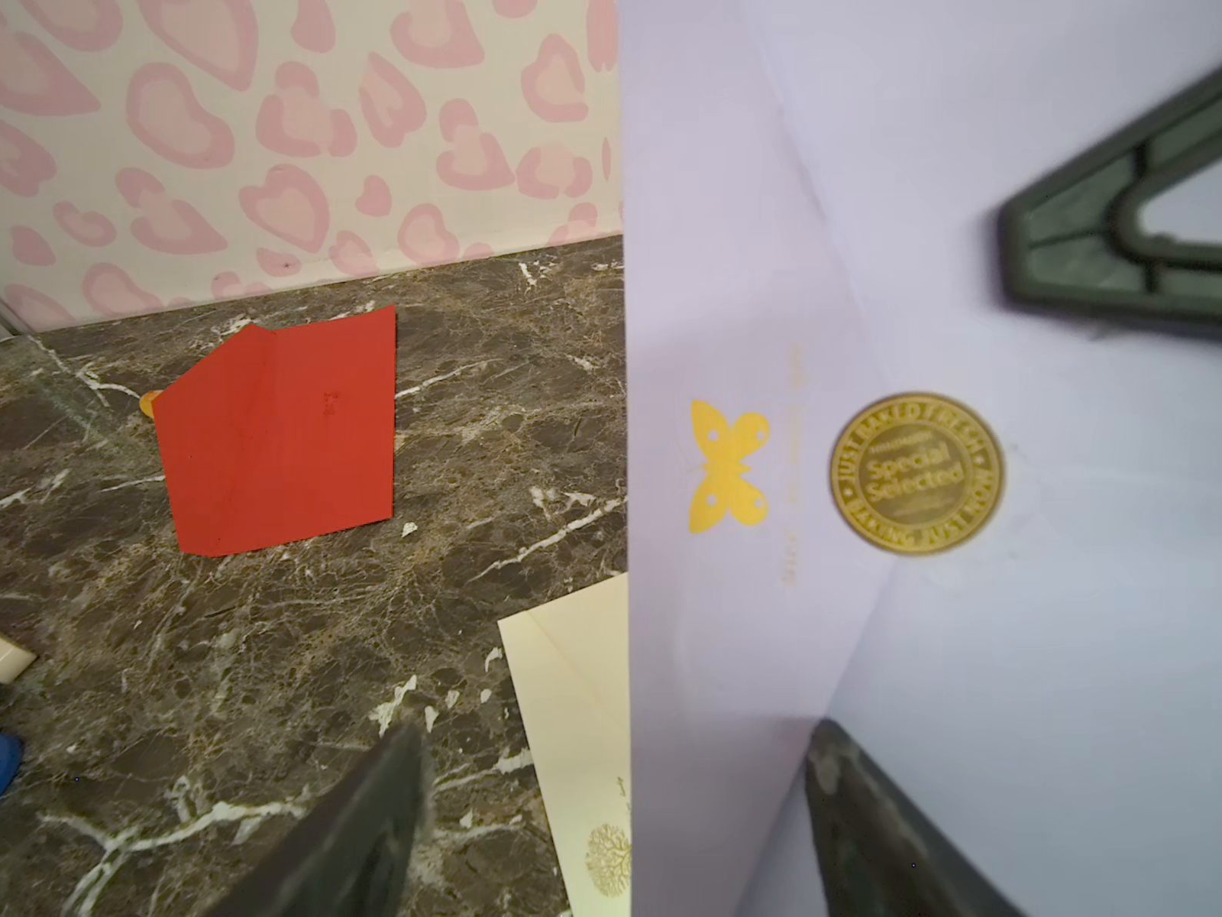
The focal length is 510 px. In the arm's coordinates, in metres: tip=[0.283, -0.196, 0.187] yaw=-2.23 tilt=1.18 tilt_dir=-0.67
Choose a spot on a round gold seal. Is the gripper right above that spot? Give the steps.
Round gold seal: pixel (918, 453)
Spot straight below the gripper: (600, 855)
Error right in the image ≈ 0.047 m
Error up in the image ≈ 0.028 m
Image right, in the arm's axes = (cos(yaw), sin(yaw)) = (cos(-2.23), sin(-2.23)) = (-0.612, -0.790)
Image up, in the arm's axes = (-sin(yaw), cos(yaw)) = (0.790, -0.612)
Move = error right × image right + error up × image up = 0.047 × (-0.612, -0.790) + 0.028 × (0.790, -0.612) = (-0.007, -0.054) m
New position = tip + move = (0.283, -0.196) + (-0.007, -0.054) = (0.276, -0.250) m
Distance to move = √((-0.007)² + (-0.054)²) = 0.054 m
Lined up (within 0.02 m)? 0.054 ≥ 0.02, so no
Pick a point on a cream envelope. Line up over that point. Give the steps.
Cream envelope: pixel (567, 638)
Spot straight below the gripper: (600, 855)
Error right in the image ≈ -0.019 m
Error up in the image ≈ 0.092 m
Image right, in the arm's axes = (cos(yaw), sin(yaw)) = (cos(-2.23), sin(-2.23)) = (-0.612, -0.790)
Image up, in the arm's axes = (-sin(yaw), cos(yaw)) = (0.790, -0.612)
Move = error right × image right + error up × image up = -0.019 × (-0.612, -0.790) + 0.092 × (0.790, -0.612) = (0.084, -0.041) m
New position = tip + move = (0.283, -0.196) + (0.084, -0.041) = (0.367, -0.237) m
Distance to move = √(0.084² + (-0.041)²) = 0.093 m
Lined up to begin with (within 0.02 m)? 0.093 ≥ 0.02, so no
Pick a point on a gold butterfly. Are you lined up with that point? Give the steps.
Gold butterfly: pixel (725, 444)
Spot straight below the gripper: (600, 855)
Error right in the image ≈ 0.019 m
Error up in the image ≈ 0.035 m
Image right, in the arm's axes = (cos(yaw), sin(yaw)) = (cos(-2.23), sin(-2.23)) = (-0.612, -0.790)
Image up, in the arm's axes = (-sin(yaw), cos(yaw)) = (0.790, -0.612)
Move = error right × image right + error up × image up = 0.019 × (-0.612, -0.790) + 0.035 × (0.790, -0.612) = (0.016, -0.036) m
New position = tip + move = (0.283, -0.196) + (0.016, -0.036) = (0.299, -0.232) m
Distance to move = √(0.016² + (-0.036)²) = 0.039 m
Lined up (within 0.02 m)? 0.039 ≥ 0.02, so no
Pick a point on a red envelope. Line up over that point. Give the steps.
Red envelope: pixel (276, 422)
Spot straight below the gripper: (600, 855)
Error right in the image ≈ -0.242 m
Error up in the image ≈ 0.246 m
Image right, in the arm's axes = (cos(yaw), sin(yaw)) = (cos(-2.23), sin(-2.23)) = (-0.612, -0.790)
Image up, in the arm's axes = (-sin(yaw), cos(yaw)) = (0.790, -0.612)
Move = error right × image right + error up × image up = -0.242 × (-0.612, -0.790) + 0.246 × (0.790, -0.612) = (0.342, 0.041) m
New position = tip + move = (0.283, -0.196) + (0.342, 0.041) = (0.625, -0.155) m
Distance to move = √(0.342² + 0.041²) = 0.344 m
Lined up to begin with (within 0.02 m)? 0.344 ≥ 0.02, so no
